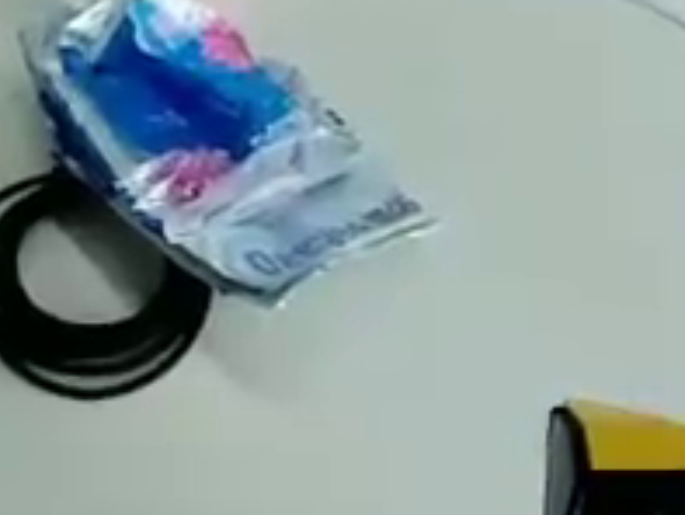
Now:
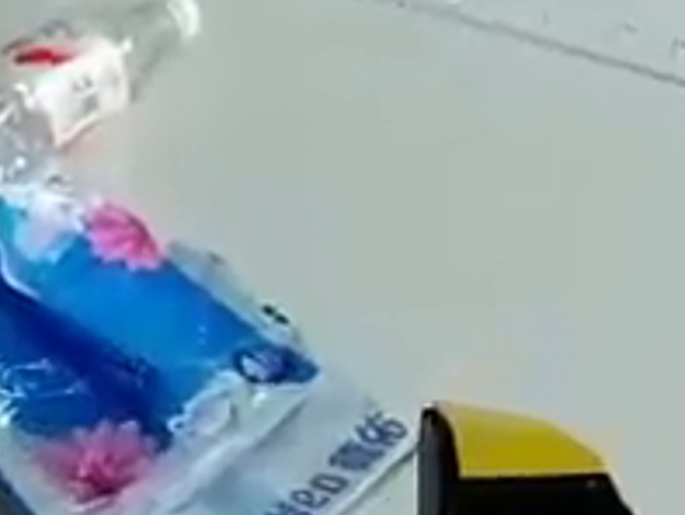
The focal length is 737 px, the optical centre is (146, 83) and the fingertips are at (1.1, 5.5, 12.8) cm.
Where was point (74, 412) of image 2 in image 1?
[179, 139]
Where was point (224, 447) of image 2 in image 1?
[287, 180]
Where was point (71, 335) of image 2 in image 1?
[187, 87]
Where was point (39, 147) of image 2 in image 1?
out of view
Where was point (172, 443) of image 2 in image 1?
[248, 158]
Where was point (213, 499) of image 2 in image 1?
[272, 226]
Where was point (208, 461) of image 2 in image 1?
[273, 188]
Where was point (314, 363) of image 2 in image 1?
[361, 142]
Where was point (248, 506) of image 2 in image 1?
[298, 231]
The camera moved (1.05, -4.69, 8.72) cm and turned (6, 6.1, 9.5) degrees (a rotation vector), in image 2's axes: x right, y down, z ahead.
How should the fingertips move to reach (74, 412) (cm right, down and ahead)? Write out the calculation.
Same point in image 1: (179, 139)
Lens distortion: too large to triangulate
Depth by eye ~ 21.0 cm
Right of the camera ~ -2.2 cm
Down from the camera ~ 10.1 cm
Offset = (right, down, depth) - fingertips = (-2.2, 10.1, 21.0) - (1.1, 5.5, 12.8) = (-3.3, 4.6, 8.2) cm
Between the fingers? no
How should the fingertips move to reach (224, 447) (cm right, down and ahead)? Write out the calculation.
Same point in image 1: (287, 180)
Lens distortion: too large to triangulate
Depth by eye ~ 19.7 cm
Right of the camera ~ 2.3 cm
Down from the camera ~ 10.7 cm
Offset = (right, down, depth) - fingertips = (2.3, 10.7, 19.7) - (1.1, 5.5, 12.8) = (1.2, 5.2, 6.9) cm
Between the fingers? no
